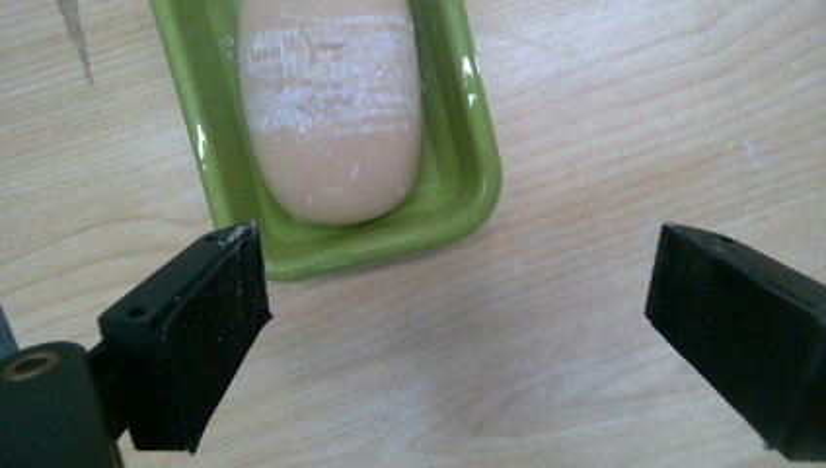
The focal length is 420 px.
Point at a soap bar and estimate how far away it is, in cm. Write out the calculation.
Position in the image: (328, 63)
Edges: (244, 112), (421, 112)
Size in the image = 421 − 244 = 177 px
Real size ≈ 5.5 cm
Distance = focal length × real size ÷ size in the image = 420 × 5.5 ÷ 177 = 13.1 cm
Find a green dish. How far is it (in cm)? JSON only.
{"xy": [445, 209], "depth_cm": 14.4}
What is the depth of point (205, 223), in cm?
17.0
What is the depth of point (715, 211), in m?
0.163
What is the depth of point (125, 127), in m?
0.167
